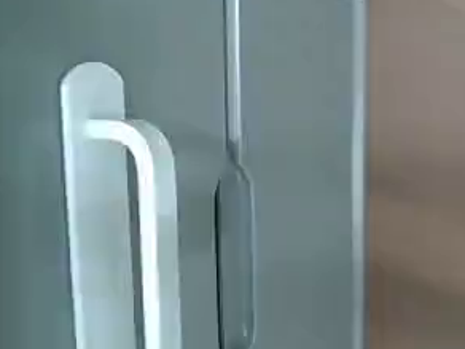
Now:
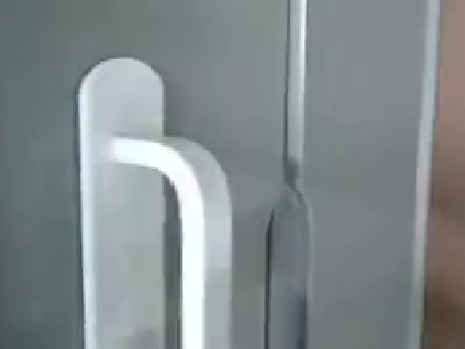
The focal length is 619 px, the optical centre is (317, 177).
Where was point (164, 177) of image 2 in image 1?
[126, 149]
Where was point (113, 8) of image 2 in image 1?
[86, 27]
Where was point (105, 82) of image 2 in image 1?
[80, 79]
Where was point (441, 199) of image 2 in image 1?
[375, 179]
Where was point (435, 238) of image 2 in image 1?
[371, 212]
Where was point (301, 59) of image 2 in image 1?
[238, 61]
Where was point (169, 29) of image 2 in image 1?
[128, 41]
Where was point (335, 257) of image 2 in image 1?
[276, 223]
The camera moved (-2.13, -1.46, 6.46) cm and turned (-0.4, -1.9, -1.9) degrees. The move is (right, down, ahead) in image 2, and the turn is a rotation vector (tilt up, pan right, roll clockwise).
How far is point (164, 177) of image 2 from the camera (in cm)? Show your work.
In image 1: (126, 149)
Lens distortion: small
With the camera's turn undone = (126, 149) rotated by (0.4, 1.9, 1.9) degrees = (149, 139)
Shift in y = 139 - 177 = -38 px
Pixels from centre = 139 - 177 = -38 px
Depth = (focal length * move down - pixels from centre * move ahead) / shift = (619 * (-1.46) - (-38) * 6.46) / (-38) = (-903.74 - (-245.48)) / (-38) = -658.26 / (-38) = 17.3 cm
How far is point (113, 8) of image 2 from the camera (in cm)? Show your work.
In image 1: (86, 27)
Lens distortion: small
With the camera's turn undone = (86, 27) rotated by (0.4, 1.9, 1.9) degrees = (114, 17)
Shift in y = 17 - 8 = 9 px, too small to triangulate
Estimated depth ~ 16.5 cm
